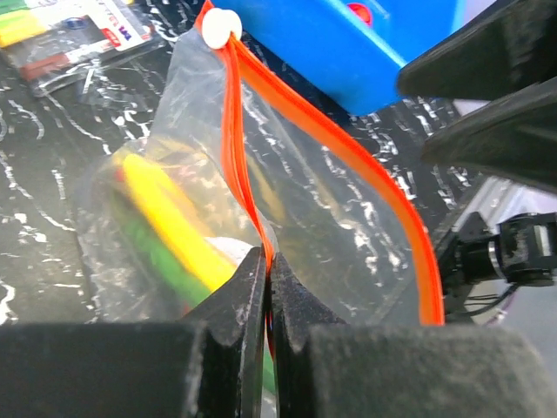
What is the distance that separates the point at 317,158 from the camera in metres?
0.455

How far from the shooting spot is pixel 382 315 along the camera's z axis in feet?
1.522

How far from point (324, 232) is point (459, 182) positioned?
0.309 metres

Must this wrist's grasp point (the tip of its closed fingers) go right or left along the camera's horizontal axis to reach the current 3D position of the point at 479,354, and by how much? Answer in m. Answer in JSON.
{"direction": "right", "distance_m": 0.022}

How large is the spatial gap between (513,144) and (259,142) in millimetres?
304

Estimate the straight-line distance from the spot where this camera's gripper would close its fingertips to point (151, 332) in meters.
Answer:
0.116

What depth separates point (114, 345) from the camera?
0.107ft

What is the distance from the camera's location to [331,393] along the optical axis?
0.030 meters

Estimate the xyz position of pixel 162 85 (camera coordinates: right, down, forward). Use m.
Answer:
(-0.122, -0.130, 0.394)

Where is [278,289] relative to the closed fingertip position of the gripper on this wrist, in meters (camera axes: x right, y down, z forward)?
(0.004, 0.001, -0.048)

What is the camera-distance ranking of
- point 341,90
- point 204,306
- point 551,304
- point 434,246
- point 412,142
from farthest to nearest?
point 551,304, point 412,142, point 434,246, point 341,90, point 204,306

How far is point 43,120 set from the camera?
0.326 m

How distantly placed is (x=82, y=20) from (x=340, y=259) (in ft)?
1.216

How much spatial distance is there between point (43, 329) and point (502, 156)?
171mm

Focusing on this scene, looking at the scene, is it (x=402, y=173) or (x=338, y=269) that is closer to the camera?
(x=338, y=269)

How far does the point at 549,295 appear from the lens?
2.220 feet

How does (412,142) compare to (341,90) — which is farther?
(412,142)

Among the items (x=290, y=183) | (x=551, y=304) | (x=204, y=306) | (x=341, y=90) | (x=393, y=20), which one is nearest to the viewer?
(x=204, y=306)

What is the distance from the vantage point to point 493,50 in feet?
0.612

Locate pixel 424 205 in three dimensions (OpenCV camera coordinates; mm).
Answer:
(217, -6, 562)

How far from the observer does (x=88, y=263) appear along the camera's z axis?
31.4 cm

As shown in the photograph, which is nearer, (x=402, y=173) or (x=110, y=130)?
(x=110, y=130)

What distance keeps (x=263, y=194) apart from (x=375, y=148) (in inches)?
8.13

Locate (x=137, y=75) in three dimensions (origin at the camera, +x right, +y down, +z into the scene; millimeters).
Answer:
(-145, -137, 383)

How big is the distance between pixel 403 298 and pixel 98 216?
375 millimetres

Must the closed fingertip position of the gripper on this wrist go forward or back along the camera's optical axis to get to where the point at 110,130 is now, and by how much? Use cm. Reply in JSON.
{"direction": "forward", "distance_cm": 20.6}

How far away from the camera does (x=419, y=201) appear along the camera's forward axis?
1.833ft
